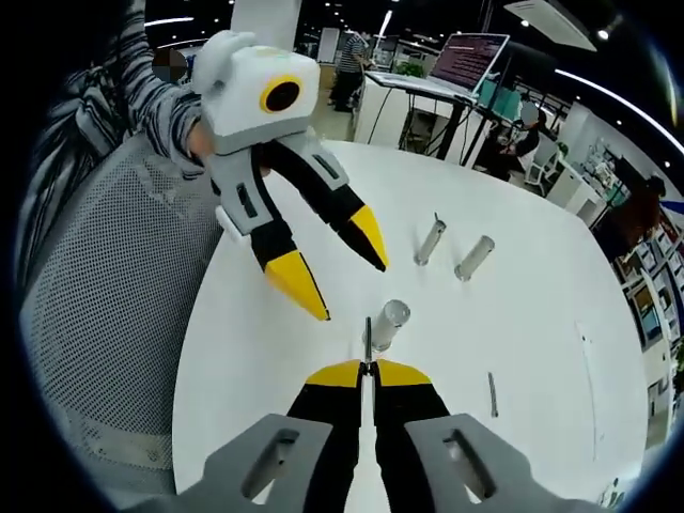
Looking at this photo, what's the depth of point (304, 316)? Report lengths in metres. 0.208 m
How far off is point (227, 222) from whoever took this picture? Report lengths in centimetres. 11.8 cm
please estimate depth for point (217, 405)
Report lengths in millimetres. 138 mm
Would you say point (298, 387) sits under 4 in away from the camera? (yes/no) no
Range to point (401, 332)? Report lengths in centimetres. 21.2 cm
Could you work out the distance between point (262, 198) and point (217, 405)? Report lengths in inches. 6.9 in
